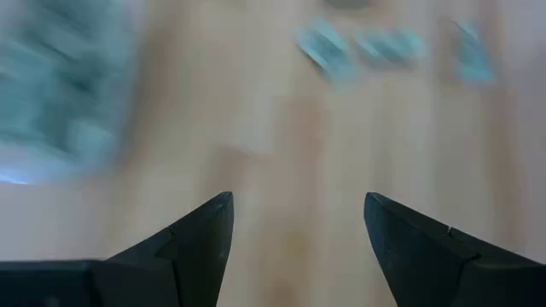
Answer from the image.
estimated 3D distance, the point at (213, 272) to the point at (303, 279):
13.0 centimetres.
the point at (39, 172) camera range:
15.3 centimetres.
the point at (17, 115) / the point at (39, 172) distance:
3.7 centimetres.
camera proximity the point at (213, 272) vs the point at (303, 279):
The point at (213, 272).
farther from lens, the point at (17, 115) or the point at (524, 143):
The point at (524, 143).
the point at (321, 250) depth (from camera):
20.0 centimetres.
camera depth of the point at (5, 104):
15.8 centimetres.
